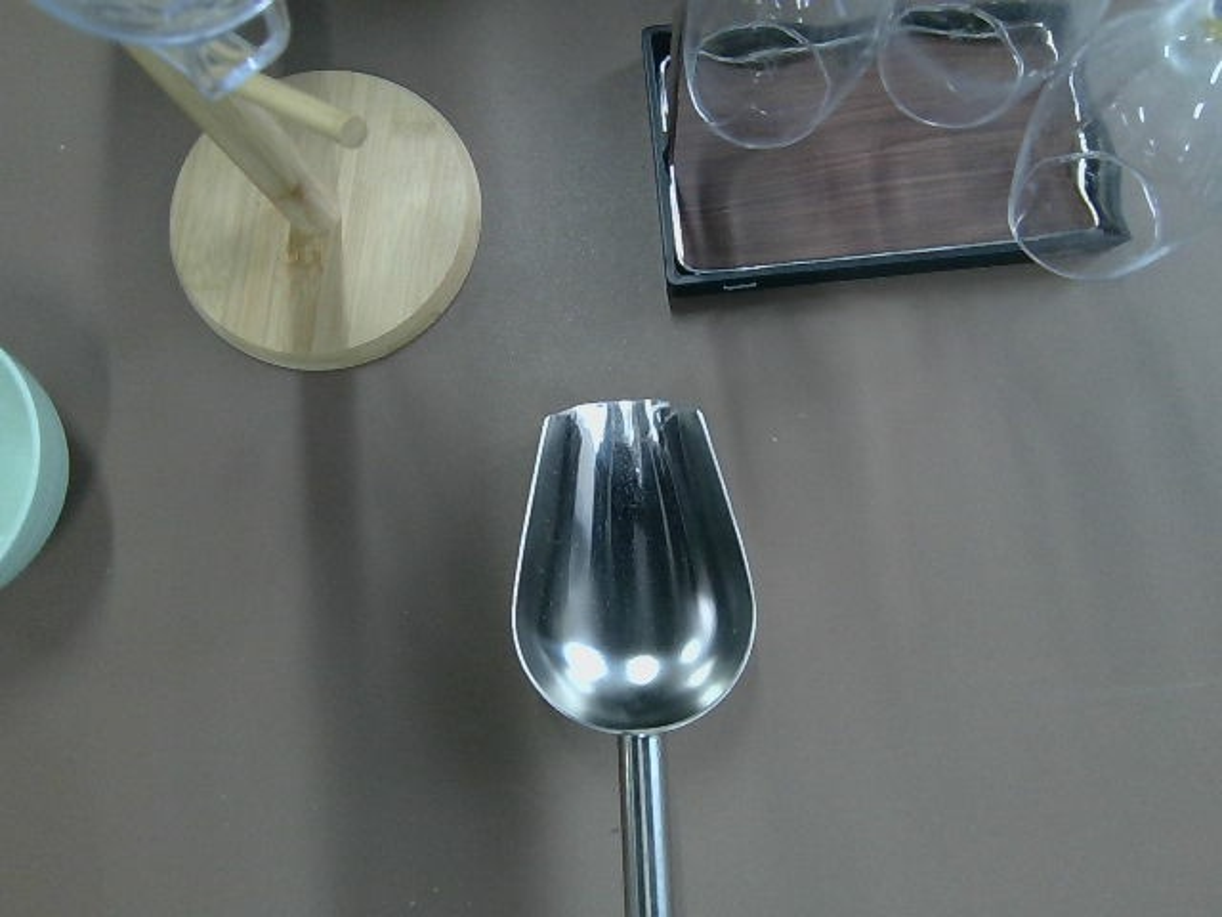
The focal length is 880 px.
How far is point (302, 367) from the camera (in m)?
0.417
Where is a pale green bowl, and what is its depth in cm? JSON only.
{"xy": [20, 524], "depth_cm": 35.8}
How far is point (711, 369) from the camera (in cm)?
41.3
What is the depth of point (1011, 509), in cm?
39.6
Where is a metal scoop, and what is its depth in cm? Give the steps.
Position in the image: (634, 602)
Edge pixels: (520, 659), (747, 659)
Apparent size = 747 - 520 = 227 px
Physical size ~ 9.0 cm
Distance from the camera = focal length * physical size / apparent size = 880 * 9.0 / 227 = 34.9 cm
